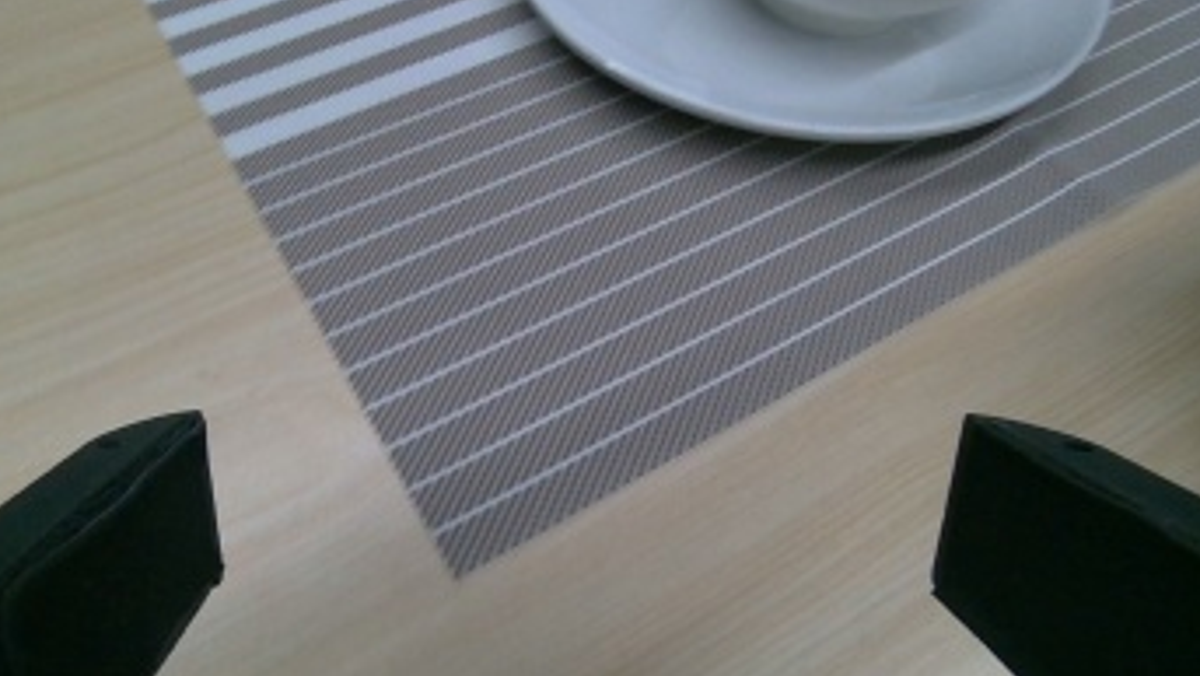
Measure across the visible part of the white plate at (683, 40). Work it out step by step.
Real size ~ 15.0 cm
Opposite edges: (589, 63), (1082, 63)
Apparent size = 1082 - 589 = 493 px
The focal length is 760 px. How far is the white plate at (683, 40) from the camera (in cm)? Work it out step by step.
Depth = focal length * real size / apparent size = 760 * 15.0 / 493 = 23.1 cm
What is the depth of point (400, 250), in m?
0.219
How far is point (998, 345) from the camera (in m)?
0.204
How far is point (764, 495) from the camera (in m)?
0.184
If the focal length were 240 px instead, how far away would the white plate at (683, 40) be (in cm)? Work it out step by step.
Depth = focal length * real size / apparent size = 240 * 15.0 / 493 = 7.3 cm
